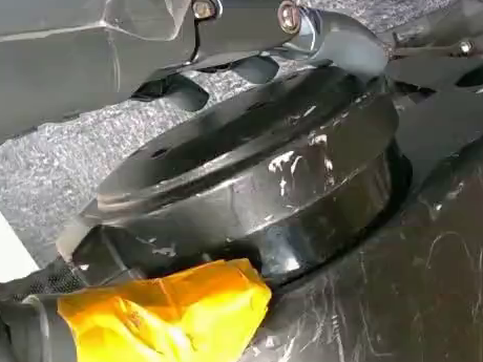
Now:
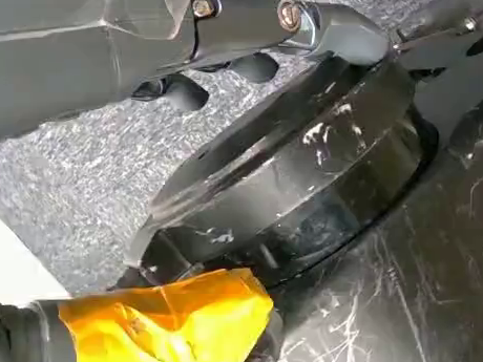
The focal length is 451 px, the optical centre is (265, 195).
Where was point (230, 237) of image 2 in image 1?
[172, 252]
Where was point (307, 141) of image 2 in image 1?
[272, 168]
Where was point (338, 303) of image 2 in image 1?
[273, 344]
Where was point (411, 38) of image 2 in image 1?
[405, 44]
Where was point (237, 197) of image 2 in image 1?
[186, 213]
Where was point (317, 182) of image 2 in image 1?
[275, 212]
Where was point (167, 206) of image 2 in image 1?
[112, 200]
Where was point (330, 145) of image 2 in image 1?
[297, 175]
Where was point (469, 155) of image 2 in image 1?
[438, 207]
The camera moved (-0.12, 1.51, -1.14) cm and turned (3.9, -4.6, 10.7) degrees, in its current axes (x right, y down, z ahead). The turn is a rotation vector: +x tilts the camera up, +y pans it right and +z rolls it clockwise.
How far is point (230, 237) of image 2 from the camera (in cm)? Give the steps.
Same point in image 1: (172, 252)
Lens distortion: small
Corrected for the turn = (172, 252) rotated by (-3.9, 4.6, -10.7) degrees = (223, 295)
Disparity in y = 295 − 237 = 58 px
Pixels from centre = 295 − 195 = 100 px
Depth = (focal length × move down − pixels from centre × move ahead) ÷ disparity = (451 × 1.51 − 100 × (-1.14)) ÷ 58 = (681.01 − (-114)) ÷ 58 = 795.01 ÷ 58 = 13.7 cm
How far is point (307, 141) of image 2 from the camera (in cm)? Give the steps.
Same point in image 1: (272, 168)
Lens distortion: small
Corrected for the turn = (272, 168) rotated by (-3.9, 4.6, -10.7) degrees = (306, 194)
Disparity in y = 194 − 141 = 53 px
Pixels from centre = 194 − 195 = -1 px
Depth = (focal length × move down − pixels from centre × move ahead) ÷ disparity = (451 × 1.51 − (-1) × (-1.14)) ÷ 53 = (681.01 − 1.14) ÷ 53 = 679.87 ÷ 53 = 12.8 cm
